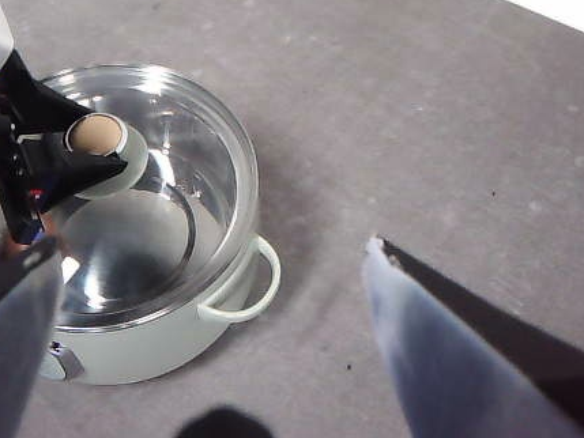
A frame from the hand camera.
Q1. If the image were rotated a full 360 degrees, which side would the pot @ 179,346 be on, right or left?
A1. left

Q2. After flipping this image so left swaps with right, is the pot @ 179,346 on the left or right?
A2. right

